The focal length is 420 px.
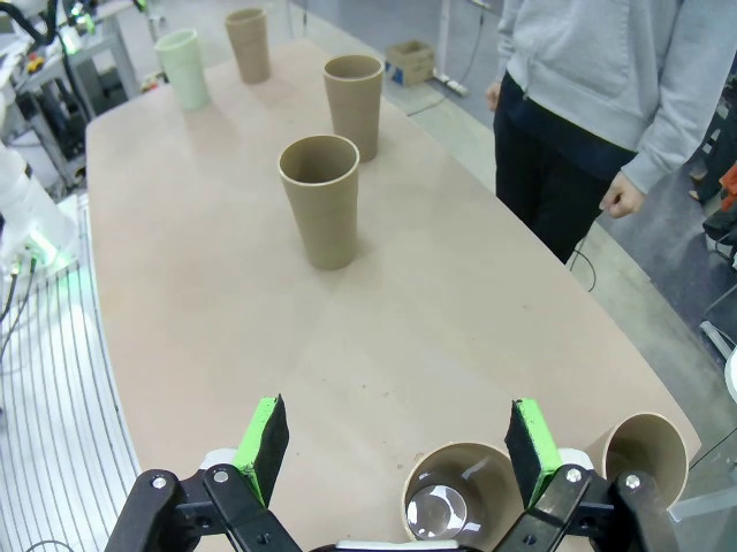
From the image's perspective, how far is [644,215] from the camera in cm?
180.4

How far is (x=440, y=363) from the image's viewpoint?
1.543ft

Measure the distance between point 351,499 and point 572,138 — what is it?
716 millimetres

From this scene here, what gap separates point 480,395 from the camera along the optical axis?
17.67 inches

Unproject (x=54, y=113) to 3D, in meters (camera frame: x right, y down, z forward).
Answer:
(-1.879, -1.076, 1.819)

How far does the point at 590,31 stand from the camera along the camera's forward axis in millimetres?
509

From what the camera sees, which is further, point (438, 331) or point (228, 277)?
point (228, 277)

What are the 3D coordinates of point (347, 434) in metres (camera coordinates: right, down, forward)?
(-0.023, 0.153, 0.430)

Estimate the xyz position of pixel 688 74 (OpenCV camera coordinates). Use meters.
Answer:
(0.510, -0.348, 0.454)

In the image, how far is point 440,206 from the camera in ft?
1.972

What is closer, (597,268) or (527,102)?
(527,102)

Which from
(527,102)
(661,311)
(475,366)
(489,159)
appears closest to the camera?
(475,366)

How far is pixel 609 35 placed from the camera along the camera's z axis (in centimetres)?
49.4

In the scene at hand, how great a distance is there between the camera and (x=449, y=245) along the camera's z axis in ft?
1.846

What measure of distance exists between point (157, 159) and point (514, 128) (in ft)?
2.383

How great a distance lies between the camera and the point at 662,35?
1.456ft

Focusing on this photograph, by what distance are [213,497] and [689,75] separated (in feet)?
2.525

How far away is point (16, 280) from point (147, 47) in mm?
3193

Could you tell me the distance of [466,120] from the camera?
2.197 meters

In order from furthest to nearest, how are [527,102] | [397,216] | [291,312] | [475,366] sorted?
[527,102], [397,216], [291,312], [475,366]

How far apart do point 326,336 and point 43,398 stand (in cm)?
57.2

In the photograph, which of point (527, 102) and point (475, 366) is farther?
point (527, 102)

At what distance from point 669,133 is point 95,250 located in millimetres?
982
